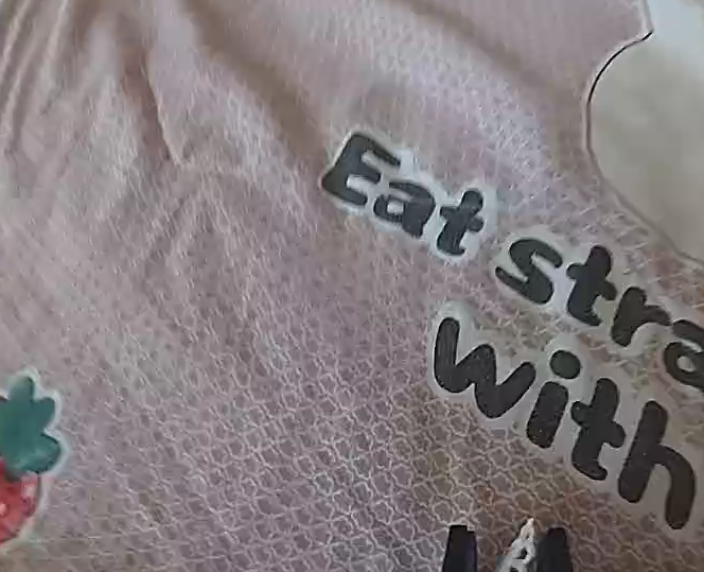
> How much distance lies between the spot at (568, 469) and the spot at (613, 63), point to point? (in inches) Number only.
5.2
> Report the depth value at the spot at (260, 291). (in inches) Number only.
6.8
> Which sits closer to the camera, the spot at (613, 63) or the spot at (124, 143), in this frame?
spot at (613, 63)
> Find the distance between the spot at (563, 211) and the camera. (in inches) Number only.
6.4
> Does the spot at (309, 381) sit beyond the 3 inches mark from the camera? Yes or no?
yes
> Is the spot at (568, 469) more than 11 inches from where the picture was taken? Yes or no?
no
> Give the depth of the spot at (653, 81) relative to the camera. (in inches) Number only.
7.1
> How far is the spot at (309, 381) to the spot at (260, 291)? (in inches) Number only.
1.2
